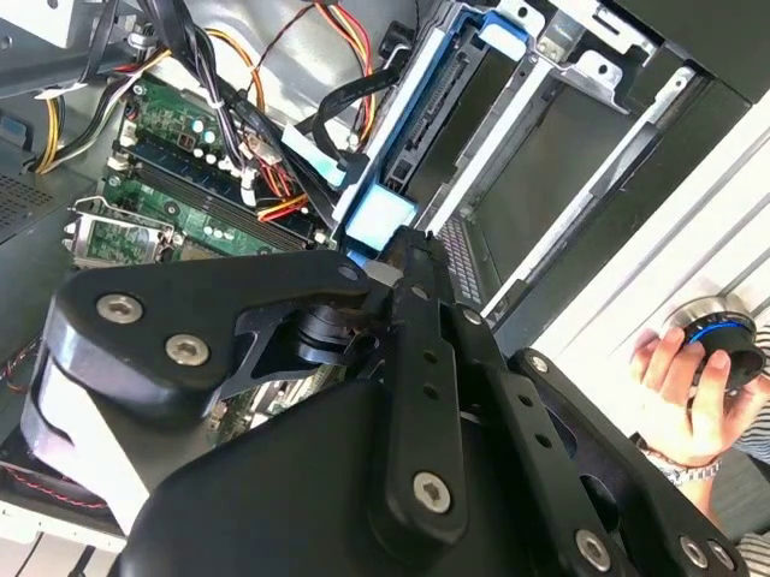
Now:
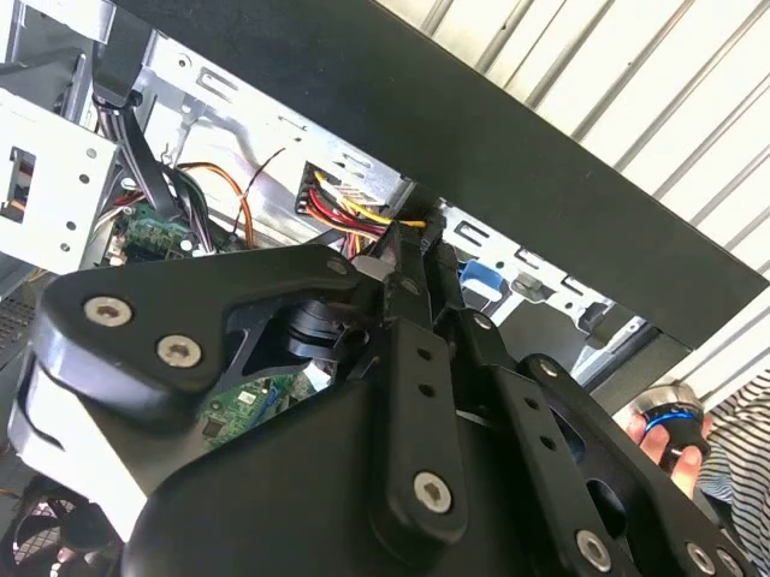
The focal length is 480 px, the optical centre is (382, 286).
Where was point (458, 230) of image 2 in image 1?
out of view
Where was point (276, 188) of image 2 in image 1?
[291, 68]
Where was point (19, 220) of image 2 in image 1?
out of view
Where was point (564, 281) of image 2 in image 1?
[597, 15]
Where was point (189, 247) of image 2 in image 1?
[201, 128]
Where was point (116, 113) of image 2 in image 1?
out of view
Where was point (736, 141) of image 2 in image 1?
out of view
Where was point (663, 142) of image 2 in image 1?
out of view
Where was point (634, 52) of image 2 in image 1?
out of view
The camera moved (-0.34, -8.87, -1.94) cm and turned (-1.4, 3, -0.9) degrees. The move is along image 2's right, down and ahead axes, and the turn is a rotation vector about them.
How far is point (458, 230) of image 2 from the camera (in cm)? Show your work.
In image 1: out of view, so can't triangulate
Estimated depth ≈ 16.2 cm
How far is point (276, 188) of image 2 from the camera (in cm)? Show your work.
In image 1: (291, 68)
Lens distortion: small
Corrected for the turn = (291, 68) rotated by (1.4, -3, 0.9) degrees = (267, 49)
Parallax in y = 49 - 188 = -139 px
Pixels from centre = 49 - 286 = -237 px
Depth = (focal length · move down - pixels from centre · move ahead) / parallax = (480 · (-8.87) - (-237) · (-1.94)) / (-139) = (-4257.6 - 459.78) / (-139) = -4717.38 / (-139) = 33.9 cm
